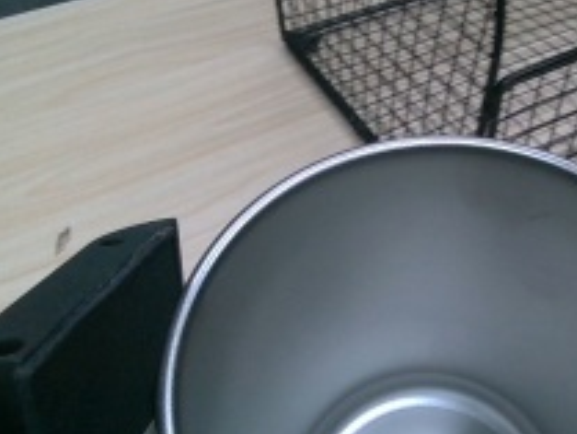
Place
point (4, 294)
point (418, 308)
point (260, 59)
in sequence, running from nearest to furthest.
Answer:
point (418, 308)
point (4, 294)
point (260, 59)

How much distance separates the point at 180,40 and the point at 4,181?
0.141 metres

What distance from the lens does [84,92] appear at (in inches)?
14.90

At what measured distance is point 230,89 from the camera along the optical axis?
0.367m

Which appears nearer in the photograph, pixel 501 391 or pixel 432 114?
pixel 501 391

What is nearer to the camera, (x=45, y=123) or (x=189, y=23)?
(x=45, y=123)

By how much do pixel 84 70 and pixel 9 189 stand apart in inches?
3.94

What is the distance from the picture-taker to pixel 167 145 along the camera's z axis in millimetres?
340

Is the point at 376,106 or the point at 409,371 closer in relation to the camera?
the point at 409,371

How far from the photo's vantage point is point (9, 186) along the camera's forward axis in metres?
0.331

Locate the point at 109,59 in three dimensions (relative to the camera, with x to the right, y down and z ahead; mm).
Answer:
(-109, -98, 399)

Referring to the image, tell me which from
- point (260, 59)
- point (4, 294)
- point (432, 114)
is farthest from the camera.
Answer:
point (260, 59)

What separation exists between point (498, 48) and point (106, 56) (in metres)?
0.283

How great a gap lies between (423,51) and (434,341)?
0.957 feet

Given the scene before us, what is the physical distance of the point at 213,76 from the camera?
1.240 feet

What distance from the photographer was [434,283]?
0.109 meters

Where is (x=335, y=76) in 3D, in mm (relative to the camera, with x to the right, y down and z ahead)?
(29, -85, 362)

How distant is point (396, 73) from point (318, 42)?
0.058 m

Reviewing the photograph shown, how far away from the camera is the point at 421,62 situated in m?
0.361

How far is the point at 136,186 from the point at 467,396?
238 mm

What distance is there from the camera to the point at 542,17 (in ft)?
1.254

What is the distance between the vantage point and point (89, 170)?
1.094 ft

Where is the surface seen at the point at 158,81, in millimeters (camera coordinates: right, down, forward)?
(-75, -81, 379)
